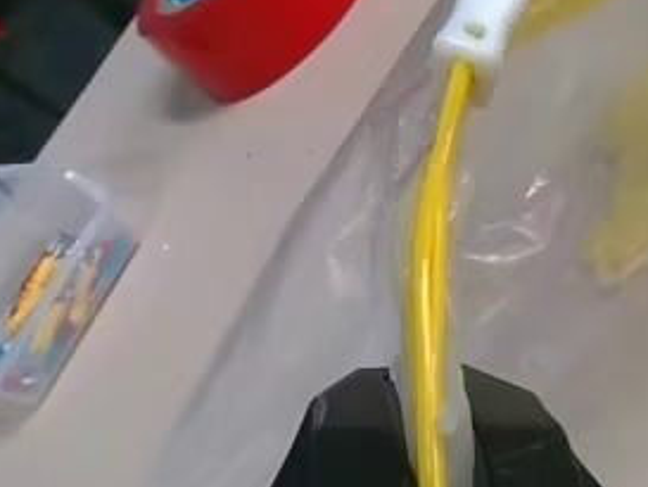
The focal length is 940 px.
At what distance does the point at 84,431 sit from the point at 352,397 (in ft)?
0.927

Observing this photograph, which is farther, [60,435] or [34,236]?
[34,236]

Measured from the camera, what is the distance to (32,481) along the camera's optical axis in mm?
344

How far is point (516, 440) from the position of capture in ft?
0.239

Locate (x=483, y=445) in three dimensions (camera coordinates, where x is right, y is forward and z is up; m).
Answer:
(0.012, 0.072, -0.016)

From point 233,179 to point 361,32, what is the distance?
7.7 centimetres

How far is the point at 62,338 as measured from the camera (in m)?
0.385

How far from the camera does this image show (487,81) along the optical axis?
0.276 ft

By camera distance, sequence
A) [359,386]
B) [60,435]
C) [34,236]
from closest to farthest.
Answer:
[359,386] → [60,435] → [34,236]

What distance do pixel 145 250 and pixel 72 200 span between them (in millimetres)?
42

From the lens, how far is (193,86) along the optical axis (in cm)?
47.0

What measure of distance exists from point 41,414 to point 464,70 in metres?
0.326

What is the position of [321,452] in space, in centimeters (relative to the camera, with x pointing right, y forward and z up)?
(0.0, 7.1, -1.6)

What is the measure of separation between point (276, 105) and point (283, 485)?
33.3cm

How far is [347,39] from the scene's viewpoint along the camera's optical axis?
0.386 m

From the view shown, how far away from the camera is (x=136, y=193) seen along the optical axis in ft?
1.438

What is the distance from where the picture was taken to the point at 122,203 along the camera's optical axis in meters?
0.445

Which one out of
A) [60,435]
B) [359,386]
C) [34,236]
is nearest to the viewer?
[359,386]

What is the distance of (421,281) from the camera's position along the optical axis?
0.079 metres

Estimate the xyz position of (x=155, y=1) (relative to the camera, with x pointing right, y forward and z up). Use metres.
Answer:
(-0.076, 0.437, 0.109)

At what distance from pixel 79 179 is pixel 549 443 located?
13.57 inches

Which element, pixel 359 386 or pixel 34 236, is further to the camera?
pixel 34 236

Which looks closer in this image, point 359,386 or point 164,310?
point 359,386
